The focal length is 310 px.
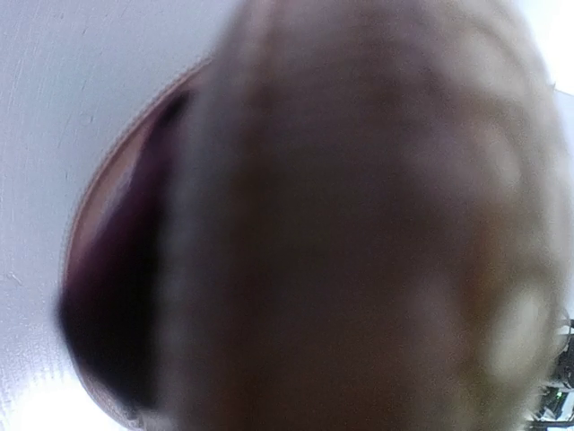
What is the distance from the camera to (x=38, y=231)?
0.061m

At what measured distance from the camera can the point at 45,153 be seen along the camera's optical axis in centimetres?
5.6

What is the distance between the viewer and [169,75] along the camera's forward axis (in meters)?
0.071

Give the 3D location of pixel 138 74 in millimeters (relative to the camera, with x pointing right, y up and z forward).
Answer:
(-35, 34, 65)

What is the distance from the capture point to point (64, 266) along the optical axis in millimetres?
68

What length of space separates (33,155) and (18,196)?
11 millimetres

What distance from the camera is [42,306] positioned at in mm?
66

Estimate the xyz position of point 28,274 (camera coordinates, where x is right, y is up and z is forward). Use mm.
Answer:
(-67, -17, 61)

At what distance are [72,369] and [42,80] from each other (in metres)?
0.089

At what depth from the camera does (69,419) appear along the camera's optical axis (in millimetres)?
82

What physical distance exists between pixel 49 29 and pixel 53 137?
2.5 centimetres

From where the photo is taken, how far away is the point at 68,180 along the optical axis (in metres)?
0.063

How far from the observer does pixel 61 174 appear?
6.1 centimetres

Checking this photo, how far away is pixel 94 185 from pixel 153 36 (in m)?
0.040

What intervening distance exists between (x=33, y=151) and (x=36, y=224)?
0.019m

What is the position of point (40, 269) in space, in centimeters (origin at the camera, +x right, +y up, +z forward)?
(-6.4, -1.6, 6.4)

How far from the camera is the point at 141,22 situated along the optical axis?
6.0 cm
